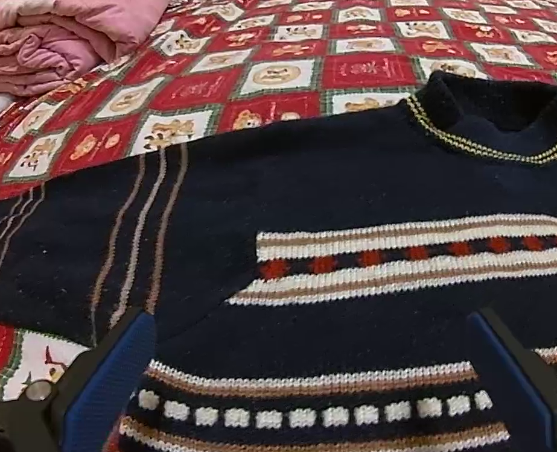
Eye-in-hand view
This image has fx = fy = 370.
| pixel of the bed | x=367, y=36 |
